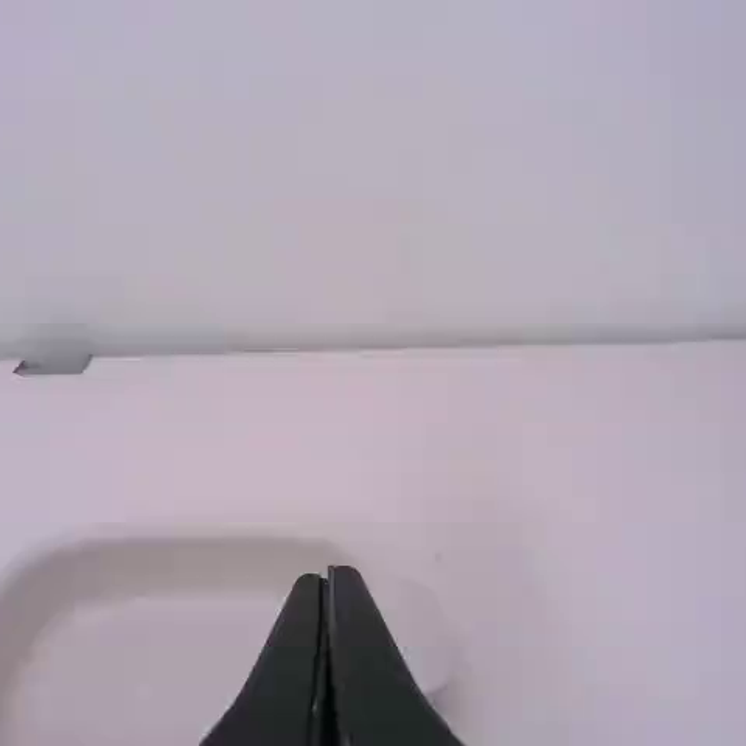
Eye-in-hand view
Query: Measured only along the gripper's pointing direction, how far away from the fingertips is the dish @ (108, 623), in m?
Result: about 0.16 m
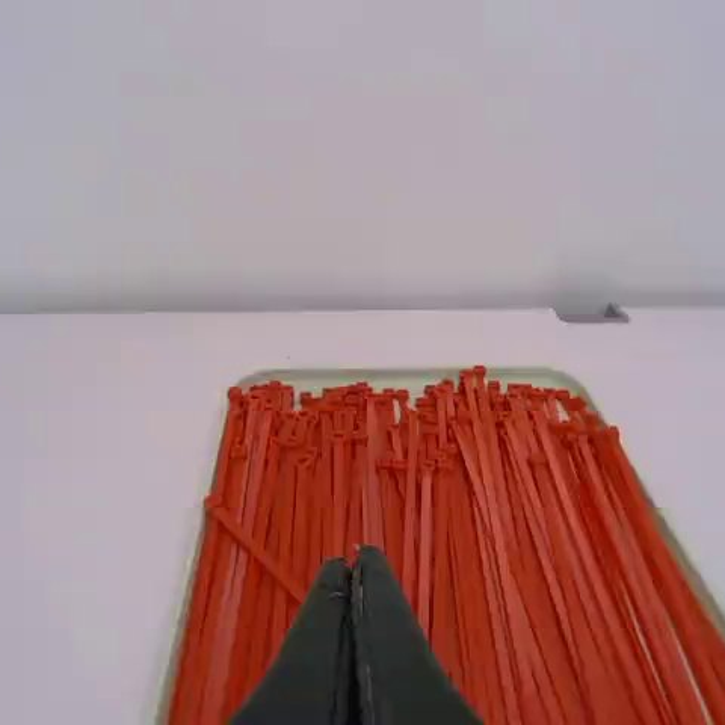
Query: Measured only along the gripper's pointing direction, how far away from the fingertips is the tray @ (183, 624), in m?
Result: about 0.13 m
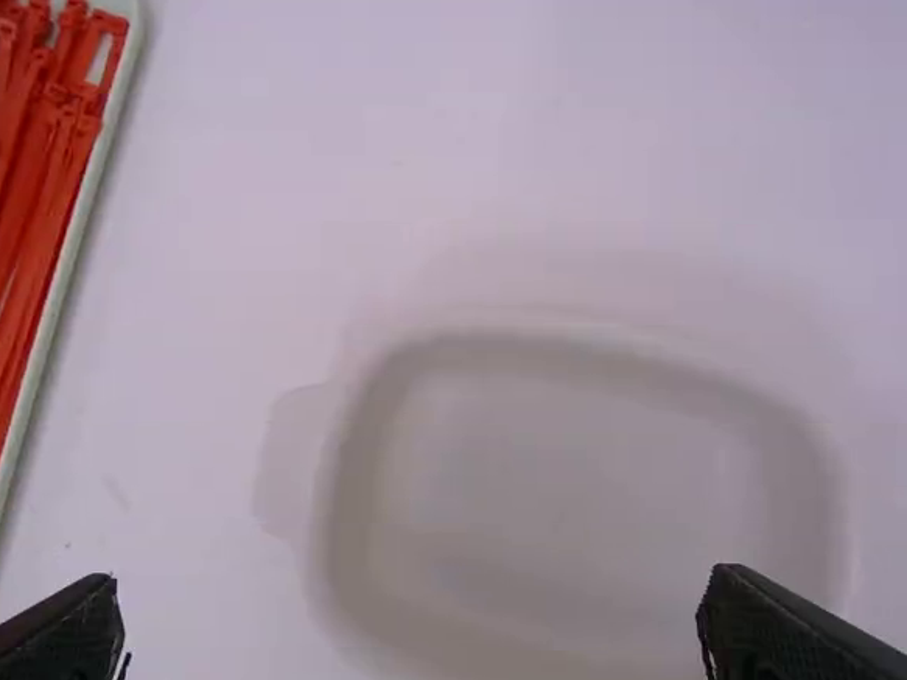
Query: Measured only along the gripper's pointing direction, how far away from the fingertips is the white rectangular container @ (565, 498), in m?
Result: about 0.14 m
